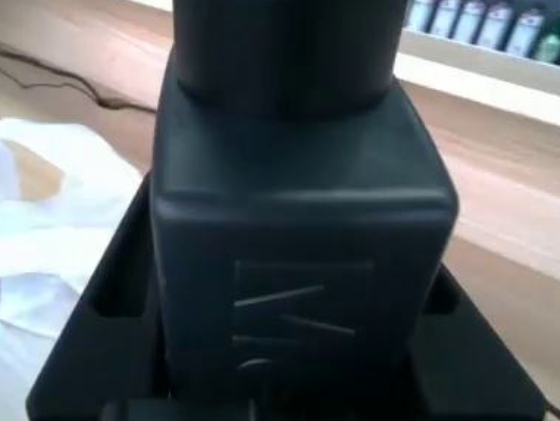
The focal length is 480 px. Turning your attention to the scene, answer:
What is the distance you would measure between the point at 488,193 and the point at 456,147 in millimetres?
50

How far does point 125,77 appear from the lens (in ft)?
2.13

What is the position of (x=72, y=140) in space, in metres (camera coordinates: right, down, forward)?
(-0.146, -0.049, 0.320)

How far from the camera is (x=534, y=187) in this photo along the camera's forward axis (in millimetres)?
434

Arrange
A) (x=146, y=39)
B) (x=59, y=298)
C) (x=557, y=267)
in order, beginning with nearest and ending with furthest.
(x=59, y=298), (x=557, y=267), (x=146, y=39)

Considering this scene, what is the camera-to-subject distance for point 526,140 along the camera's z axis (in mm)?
424

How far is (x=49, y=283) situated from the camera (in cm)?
30.3

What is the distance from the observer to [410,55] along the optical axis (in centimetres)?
33.8

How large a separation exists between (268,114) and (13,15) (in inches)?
34.07

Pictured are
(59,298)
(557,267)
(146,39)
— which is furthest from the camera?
(146,39)

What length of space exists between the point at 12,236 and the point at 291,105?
294 millimetres

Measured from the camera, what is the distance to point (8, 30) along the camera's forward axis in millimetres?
757

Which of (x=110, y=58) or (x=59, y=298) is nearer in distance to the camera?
(x=59, y=298)

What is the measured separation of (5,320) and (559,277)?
44.2cm

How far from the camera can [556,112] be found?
0.964 ft

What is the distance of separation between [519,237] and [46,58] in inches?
27.78

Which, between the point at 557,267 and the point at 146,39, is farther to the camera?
the point at 146,39

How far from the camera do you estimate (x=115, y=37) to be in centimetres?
64.0

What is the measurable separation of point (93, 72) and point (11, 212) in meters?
0.44

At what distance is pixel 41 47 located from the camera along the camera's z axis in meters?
0.72

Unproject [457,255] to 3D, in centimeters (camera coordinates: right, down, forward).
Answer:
(16.8, 4.2, 48.0)

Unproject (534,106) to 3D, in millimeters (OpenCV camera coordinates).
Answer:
(151, -63, 300)

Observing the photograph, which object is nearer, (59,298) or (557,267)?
(59,298)
